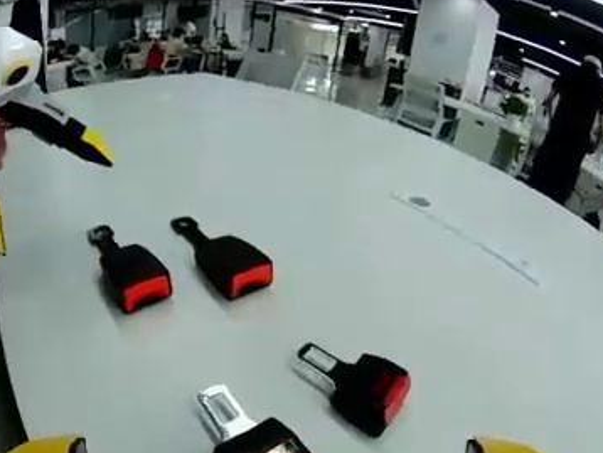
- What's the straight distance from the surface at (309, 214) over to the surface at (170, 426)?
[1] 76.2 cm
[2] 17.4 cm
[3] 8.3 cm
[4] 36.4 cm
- [4]
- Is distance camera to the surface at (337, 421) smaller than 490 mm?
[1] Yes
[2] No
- [1]
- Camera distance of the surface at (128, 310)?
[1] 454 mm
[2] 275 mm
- [2]
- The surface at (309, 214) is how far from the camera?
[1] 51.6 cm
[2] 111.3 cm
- [1]
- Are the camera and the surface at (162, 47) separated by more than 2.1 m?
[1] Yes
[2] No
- [1]
